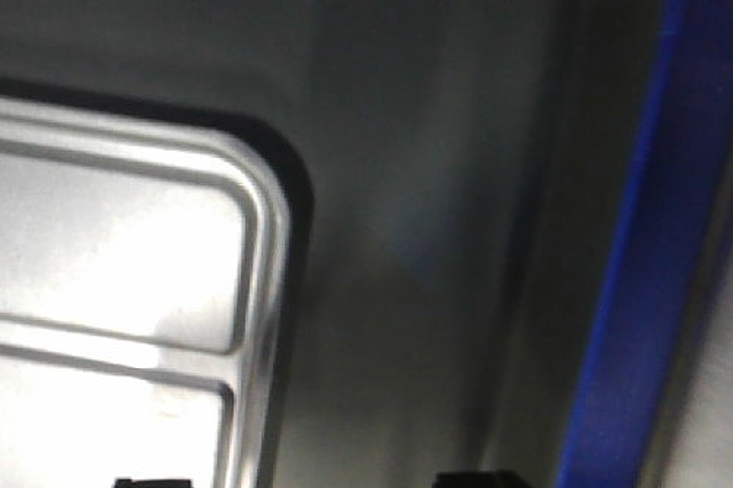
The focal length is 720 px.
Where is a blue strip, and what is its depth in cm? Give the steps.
Pixel: (656, 263)
Edge pixels: (609, 258), (693, 277)
Size in the image = √((693 − 609)² + (277 − 258)²) = 86 px
True size ≈ 1.7 cm
Depth = focal length × true size ÷ size in the image = 720 × 1.7 ÷ 86 = 14.2 cm
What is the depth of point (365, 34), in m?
0.140
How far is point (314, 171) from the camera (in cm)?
14.5
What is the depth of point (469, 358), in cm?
15.1
